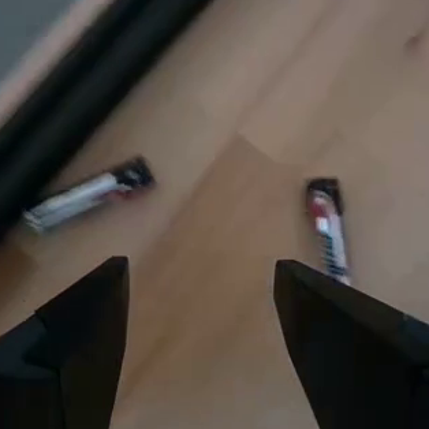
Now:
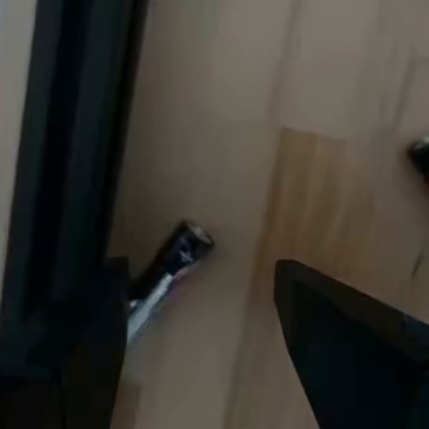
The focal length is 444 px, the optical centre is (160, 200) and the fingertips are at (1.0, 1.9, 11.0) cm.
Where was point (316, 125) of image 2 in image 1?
[260, 142]
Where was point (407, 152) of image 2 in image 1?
[307, 184]
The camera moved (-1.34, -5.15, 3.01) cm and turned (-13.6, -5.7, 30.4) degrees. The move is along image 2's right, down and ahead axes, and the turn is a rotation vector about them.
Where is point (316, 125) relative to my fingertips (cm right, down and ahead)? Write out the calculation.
Same point in image 1: (260, 142)
Lens distortion: small
With the camera's turn undone = (260, 142) rotated by (13.6, 5.7, -30.4) degrees = (238, -29)
Parallax in y = -29 - 125 = -154 px
Pixels from centre = -29 - 200 = -229 px
Depth = (focal length · move down - pixels from centre · move ahead) / parallax = (444 · (-5.15) - (-229) · 3.01) / (-154) = (-2286.6 - (-689.29)) / (-154) = -1597.31 / (-154) = 10.4 cm
Right of the camera = (x - centre x) · depth / focal length = (316 - 160) · 10.4 / 444 = 3.7 cm
Down from the camera = (y - centre y) · depth / focal length = (125 - 200) · 10.4 / 444 = -1.8 cm
From the fingertips = (right, down, depth) - fingertips = (3.7, -1.8, 10.4) - (1.0, 1.9, 11.0) = (2.7, -3.7, -0.6) cm
If I closed now, would that point be between the fingertips? no
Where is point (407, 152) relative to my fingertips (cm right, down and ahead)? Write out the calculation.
Same point in image 1: (307, 184)
Lens distortion: small
With the camera's turn undone = (307, 184) rotated by (13.6, 5.7, -30.4) degrees = (306, -16)
Parallax in y = -16 - 152 = -168 px
Pixels from centre = -16 - 200 = -216 px
Depth = (focal length · move down - pixels from centre · move ahead) / parallax = (444 · (-5.15) - (-216) · 3.01) / (-168) = (-2286.6 - (-650.16)) / (-168) = -1636.44 / (-168) = 9.7 cm
Right of the camera = (x - centre x) · depth / focal length = (407 - 160) · 9.7 / 444 = 5.4 cm
Down from the camera = (y - centre y) · depth / focal length = (152 - 200) · 9.7 / 444 = -1.0 cm
From the fingertips = (right, down, depth) - fingertips = (5.4, -1.0, 9.7) - (1.0, 1.9, 11.0) = (4.4, -2.9, -1.3) cm
If I closed now, would that point be between the fingertips? no
